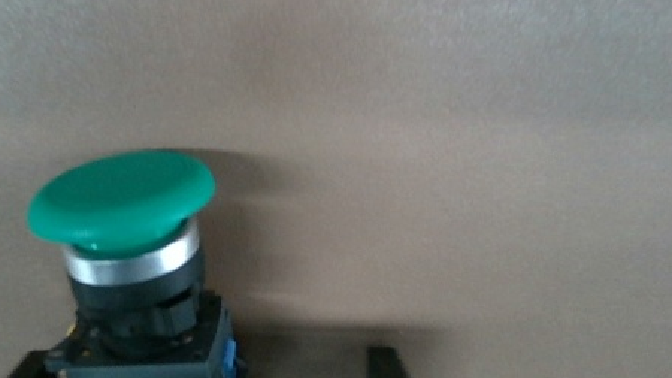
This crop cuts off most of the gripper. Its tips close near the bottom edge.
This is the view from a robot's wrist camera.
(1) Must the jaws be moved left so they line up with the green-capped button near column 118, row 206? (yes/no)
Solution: Yes.
